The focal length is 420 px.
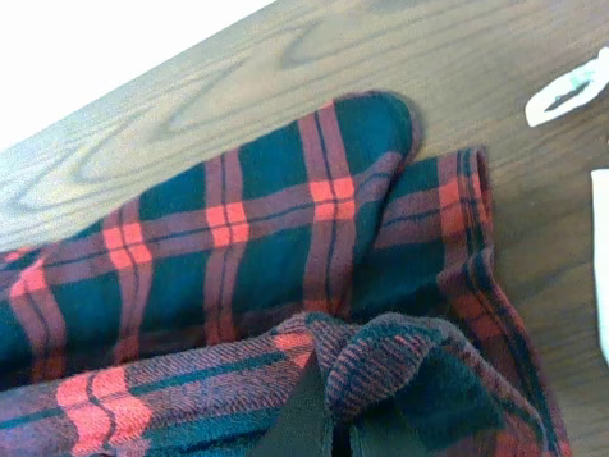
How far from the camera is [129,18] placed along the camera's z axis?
1.314ft

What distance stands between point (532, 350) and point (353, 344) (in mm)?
134

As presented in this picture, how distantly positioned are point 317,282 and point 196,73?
272 millimetres

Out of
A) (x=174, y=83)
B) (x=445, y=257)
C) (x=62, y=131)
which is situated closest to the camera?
(x=445, y=257)

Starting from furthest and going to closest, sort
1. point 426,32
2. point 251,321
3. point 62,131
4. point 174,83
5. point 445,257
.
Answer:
point 62,131 > point 174,83 > point 426,32 > point 251,321 > point 445,257

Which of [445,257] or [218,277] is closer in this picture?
[445,257]

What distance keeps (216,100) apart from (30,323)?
0.721 feet

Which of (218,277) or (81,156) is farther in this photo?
(81,156)

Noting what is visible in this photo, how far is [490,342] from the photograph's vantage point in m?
0.18

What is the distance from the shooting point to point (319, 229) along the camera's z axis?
0.24 metres

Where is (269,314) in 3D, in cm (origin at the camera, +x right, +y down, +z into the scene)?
(-1.9, 4.7, 22.9)

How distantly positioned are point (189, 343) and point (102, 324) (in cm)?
7.8

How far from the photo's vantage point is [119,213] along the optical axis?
0.30 metres

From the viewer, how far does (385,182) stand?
22.5cm

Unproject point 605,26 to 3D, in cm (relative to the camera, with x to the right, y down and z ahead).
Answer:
(17.3, -11.7, 22.2)

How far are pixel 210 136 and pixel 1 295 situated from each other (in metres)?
0.19

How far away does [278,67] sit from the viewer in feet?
1.13

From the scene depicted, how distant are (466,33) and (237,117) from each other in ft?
0.60

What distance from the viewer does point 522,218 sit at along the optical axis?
0.20m

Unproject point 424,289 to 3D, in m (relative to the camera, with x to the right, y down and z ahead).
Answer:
(0.057, 0.029, 0.193)

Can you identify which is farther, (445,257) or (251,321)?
(251,321)

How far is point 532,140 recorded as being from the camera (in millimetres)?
216

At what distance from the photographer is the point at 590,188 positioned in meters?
0.19
